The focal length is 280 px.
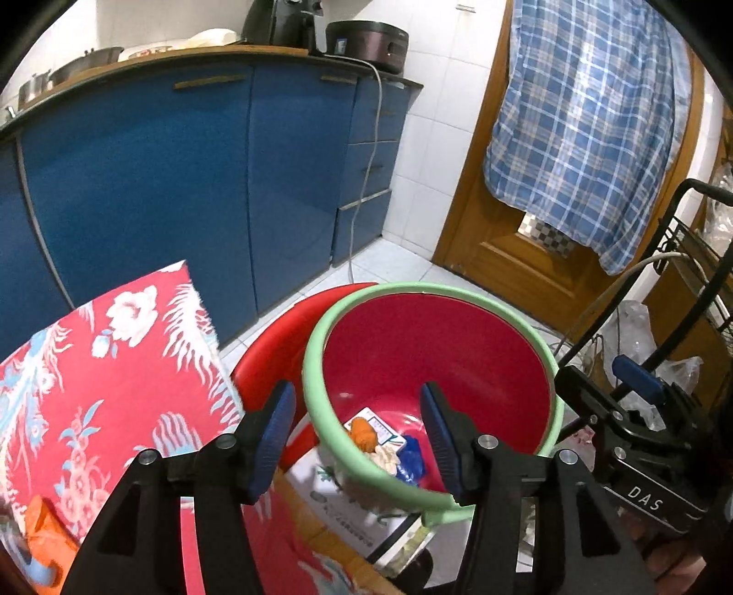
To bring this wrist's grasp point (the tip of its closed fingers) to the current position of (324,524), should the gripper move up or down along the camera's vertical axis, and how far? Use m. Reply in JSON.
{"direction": "down", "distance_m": 0.081}

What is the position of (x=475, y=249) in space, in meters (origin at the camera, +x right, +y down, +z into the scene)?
(0.493, -0.276, 1.114)

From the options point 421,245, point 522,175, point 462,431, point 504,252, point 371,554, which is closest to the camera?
point 462,431

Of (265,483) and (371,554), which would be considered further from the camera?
(371,554)

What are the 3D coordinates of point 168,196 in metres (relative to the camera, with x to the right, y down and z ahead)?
(-0.359, -0.220, 0.408)

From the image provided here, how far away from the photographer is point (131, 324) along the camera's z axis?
18.6 cm

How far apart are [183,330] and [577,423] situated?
0.421 m

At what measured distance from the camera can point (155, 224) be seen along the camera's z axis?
0.415 meters

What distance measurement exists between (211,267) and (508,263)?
1.088 m

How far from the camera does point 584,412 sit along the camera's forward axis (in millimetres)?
100

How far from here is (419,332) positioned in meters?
0.346

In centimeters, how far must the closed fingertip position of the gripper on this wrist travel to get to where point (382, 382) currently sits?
28.0

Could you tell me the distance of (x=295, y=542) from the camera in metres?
0.108

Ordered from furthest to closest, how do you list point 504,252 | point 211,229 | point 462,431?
point 504,252
point 211,229
point 462,431

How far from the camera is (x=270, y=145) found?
1.788 ft

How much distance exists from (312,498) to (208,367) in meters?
0.282

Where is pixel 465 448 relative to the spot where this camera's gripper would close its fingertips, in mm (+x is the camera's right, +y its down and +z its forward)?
(32, 5, -57)

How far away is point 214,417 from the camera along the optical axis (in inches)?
6.00

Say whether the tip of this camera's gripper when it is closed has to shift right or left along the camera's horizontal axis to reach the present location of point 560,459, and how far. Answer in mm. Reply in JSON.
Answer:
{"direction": "right", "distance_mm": 60}

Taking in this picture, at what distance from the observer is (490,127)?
31.01 inches

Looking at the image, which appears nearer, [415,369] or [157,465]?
[157,465]

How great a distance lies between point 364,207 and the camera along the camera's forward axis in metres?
1.067

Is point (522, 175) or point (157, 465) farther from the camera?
point (522, 175)

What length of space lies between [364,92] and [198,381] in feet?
2.911

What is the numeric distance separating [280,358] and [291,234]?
0.591m

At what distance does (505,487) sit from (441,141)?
1.192 metres

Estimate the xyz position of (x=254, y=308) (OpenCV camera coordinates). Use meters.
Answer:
(-0.323, -0.016, 0.825)
